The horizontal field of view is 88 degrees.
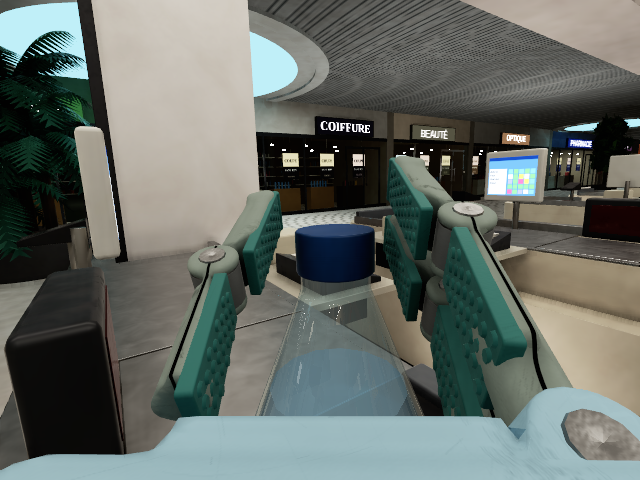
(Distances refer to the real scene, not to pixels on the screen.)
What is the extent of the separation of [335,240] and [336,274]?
0.040 feet

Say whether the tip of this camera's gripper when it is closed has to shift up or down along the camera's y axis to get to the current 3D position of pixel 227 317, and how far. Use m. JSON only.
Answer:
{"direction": "down", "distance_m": 0.025}

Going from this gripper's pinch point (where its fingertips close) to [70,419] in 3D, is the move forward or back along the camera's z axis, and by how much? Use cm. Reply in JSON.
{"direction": "forward", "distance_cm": 19.3}

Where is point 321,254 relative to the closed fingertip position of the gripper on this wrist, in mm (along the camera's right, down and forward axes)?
(-5, 10, -15)

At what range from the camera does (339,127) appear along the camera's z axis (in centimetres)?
1143.2

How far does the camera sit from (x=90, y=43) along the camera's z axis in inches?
48.58

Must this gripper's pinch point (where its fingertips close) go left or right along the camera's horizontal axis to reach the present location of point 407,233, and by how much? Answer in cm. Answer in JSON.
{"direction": "right", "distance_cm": 2.3}

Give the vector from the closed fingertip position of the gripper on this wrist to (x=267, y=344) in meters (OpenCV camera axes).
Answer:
(-0.110, 0.213, 0.525)

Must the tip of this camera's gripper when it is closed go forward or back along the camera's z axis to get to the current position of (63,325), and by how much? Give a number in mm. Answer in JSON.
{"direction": "forward", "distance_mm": 188}

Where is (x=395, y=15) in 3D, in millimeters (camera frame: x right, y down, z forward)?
(1159, -3445, 5057)

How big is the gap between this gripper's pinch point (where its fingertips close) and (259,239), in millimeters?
34

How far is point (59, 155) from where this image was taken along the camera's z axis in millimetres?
4275

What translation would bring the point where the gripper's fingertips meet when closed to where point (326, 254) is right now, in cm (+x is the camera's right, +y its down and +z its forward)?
(-0.3, 1.0, -1.6)

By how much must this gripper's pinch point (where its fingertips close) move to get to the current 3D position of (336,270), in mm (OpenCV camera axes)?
(0, 16, -15)

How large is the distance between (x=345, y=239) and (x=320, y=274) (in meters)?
0.01

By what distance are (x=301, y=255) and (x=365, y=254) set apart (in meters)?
0.02

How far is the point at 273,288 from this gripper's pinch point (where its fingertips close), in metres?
0.89

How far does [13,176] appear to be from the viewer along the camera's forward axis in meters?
4.19

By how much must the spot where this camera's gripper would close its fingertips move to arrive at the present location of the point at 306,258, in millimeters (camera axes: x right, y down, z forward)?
(-10, 12, -11)

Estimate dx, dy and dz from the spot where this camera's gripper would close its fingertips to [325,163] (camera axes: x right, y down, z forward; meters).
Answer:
(0.196, -2.794, 11.927)
